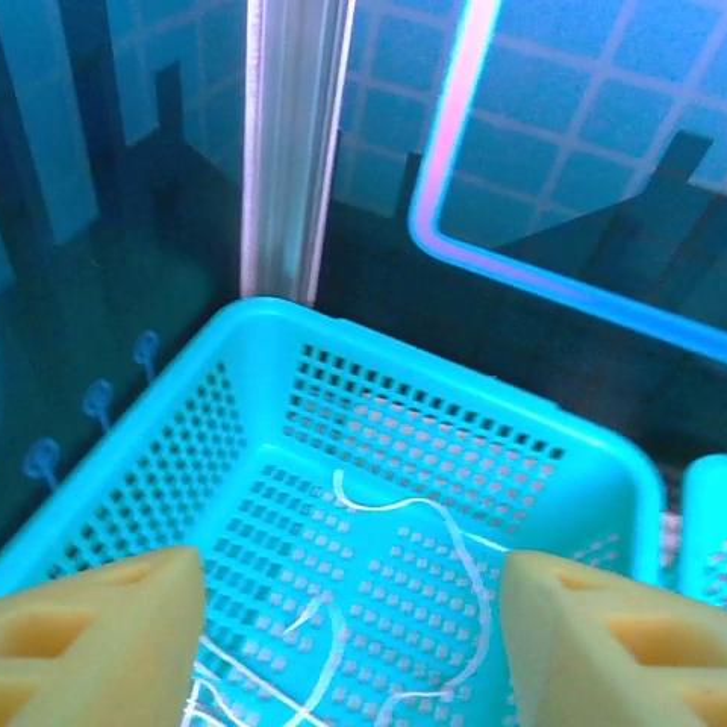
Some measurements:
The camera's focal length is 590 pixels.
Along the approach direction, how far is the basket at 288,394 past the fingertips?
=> ~26.7 cm
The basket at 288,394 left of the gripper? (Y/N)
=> Y
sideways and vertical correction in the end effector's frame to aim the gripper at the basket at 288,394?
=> 4.2 cm to the left, then 12.1 cm down
